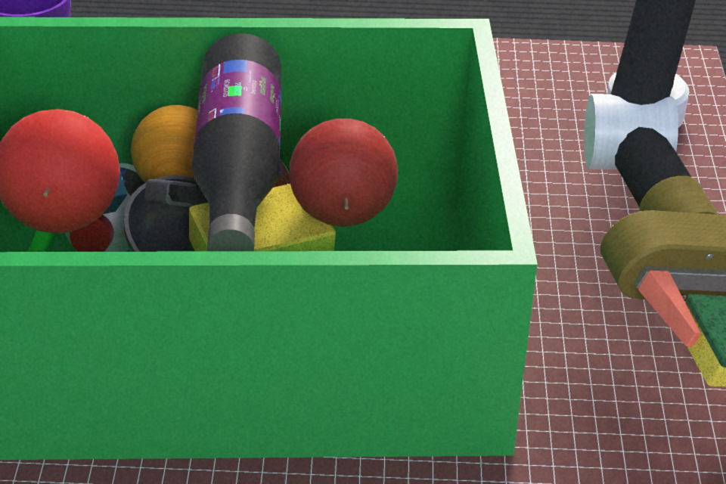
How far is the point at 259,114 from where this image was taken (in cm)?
104.6

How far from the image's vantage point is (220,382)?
988 millimetres

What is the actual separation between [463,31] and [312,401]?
33.0cm

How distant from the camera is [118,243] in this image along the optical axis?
1121 millimetres

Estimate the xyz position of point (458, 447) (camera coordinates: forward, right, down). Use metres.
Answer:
(1.033, 0.065, 0.140)

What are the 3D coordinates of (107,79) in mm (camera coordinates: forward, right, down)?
(1175, -199, -127)

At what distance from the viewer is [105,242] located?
109.8 centimetres

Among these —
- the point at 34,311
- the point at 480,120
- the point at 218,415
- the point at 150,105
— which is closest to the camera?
the point at 34,311

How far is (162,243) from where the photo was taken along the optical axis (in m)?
1.090

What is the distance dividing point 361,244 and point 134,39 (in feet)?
0.791

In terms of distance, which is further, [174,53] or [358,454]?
[174,53]

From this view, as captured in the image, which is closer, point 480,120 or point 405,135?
point 480,120

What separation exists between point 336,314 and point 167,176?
0.681 ft

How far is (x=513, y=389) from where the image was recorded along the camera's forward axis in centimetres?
100.1

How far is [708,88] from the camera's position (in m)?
1.416

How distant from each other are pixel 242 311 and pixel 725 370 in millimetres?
302

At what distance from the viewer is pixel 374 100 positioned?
3.925 feet
